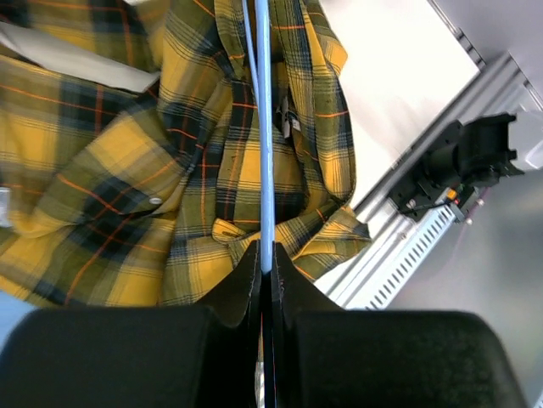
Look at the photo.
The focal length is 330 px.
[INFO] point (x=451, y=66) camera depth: 59.9 cm.
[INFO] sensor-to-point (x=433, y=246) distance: 53.5 cm.
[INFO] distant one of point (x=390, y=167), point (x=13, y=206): Point (x=390, y=167).
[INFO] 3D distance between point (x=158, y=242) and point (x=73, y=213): 9.1 cm.
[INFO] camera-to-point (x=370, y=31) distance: 55.1 cm.
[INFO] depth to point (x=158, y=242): 37.4 cm.
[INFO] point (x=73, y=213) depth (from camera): 34.4 cm.
